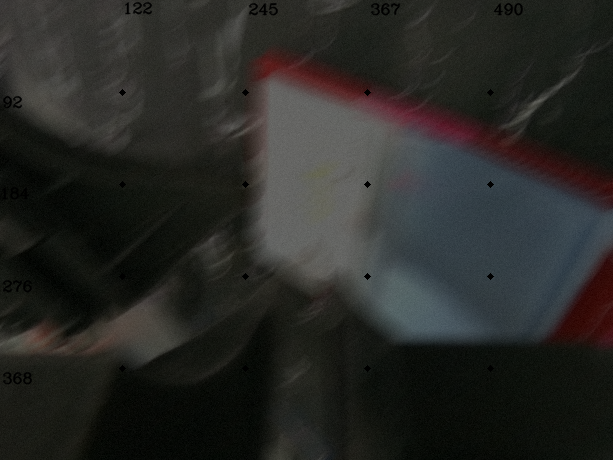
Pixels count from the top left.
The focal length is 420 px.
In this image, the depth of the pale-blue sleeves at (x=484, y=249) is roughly 5.1 inches.
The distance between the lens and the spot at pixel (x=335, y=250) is 7.2 inches.
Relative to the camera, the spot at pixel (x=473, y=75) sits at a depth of 4.8 inches.
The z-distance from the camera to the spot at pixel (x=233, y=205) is 8.3 inches.
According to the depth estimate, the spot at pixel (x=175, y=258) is 8.0 inches from the camera.
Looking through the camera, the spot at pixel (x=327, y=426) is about 10.8 inches away.
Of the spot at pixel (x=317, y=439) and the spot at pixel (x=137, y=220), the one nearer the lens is the spot at pixel (x=137, y=220).
